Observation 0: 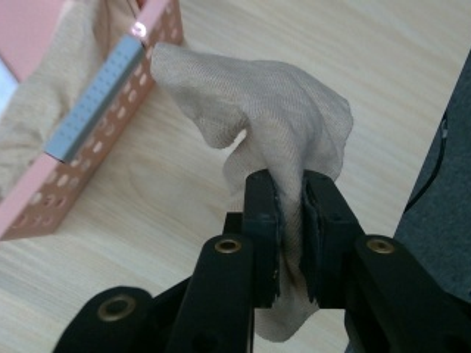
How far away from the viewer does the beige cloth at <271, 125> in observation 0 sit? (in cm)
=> The beige cloth at <271, 125> in observation 0 is at a depth of 9.5 centimetres.
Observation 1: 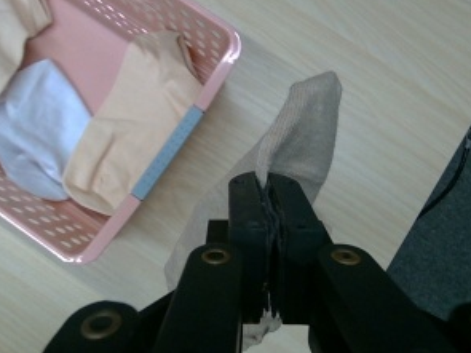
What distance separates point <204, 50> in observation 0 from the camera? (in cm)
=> Point <204, 50> in observation 0 lies at roughly 27.4 centimetres from the camera.
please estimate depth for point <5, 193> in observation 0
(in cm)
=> The distance between the lens and point <5, 193> in observation 0 is 22.0 centimetres.
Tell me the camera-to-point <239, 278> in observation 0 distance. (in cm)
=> Point <239, 278> in observation 0 lies at roughly 6.1 centimetres from the camera.
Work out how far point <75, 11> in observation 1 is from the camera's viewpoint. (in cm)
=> The z-distance from the camera to point <75, 11> in observation 1 is 34.0 centimetres.
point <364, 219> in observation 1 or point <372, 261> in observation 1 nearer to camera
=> Looking at point <364, 219> in observation 1 and point <372, 261> in observation 1, the camera sits closer to point <372, 261> in observation 1.
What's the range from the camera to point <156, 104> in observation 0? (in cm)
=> Point <156, 104> in observation 0 sits 26.4 centimetres from the camera.
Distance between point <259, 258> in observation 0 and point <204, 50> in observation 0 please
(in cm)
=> Point <204, 50> in observation 0 lies at a distance from point <259, 258> in observation 0 of about 23.6 centimetres.
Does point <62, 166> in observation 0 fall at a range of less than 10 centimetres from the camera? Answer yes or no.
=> No
